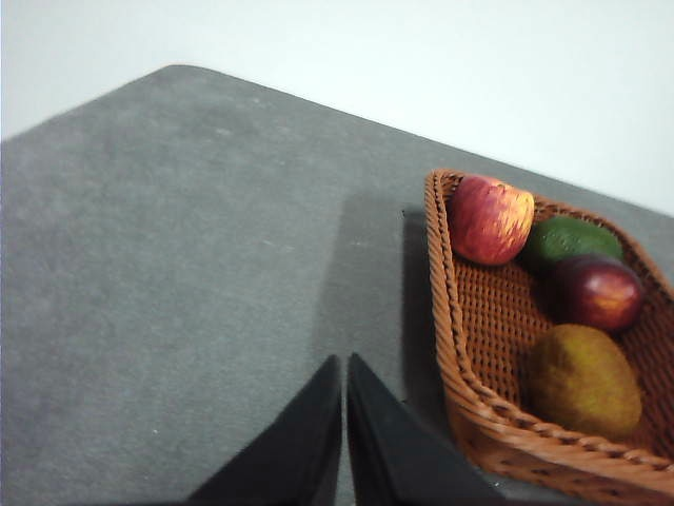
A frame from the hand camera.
From the viewpoint of this photo, pixel (112, 349) is 25.1 cm away.
From the viewpoint of this photo, pixel (103, 100) is 50.6 cm away.
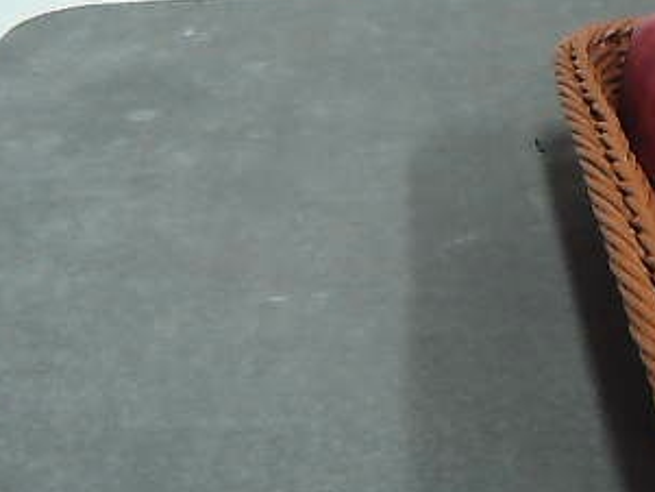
From the viewpoint of this photo, pixel (136, 96) is 58.5 cm away.
From the viewpoint of this photo, pixel (192, 310) is 37.8 cm away.
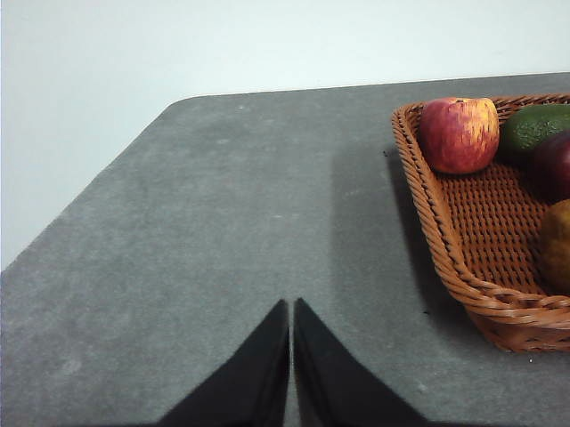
From the viewpoint of this photo, pixel (259, 82) is 70.8 cm away.
From the viewpoint of this photo, pixel (499, 121) is 39.9 cm away.
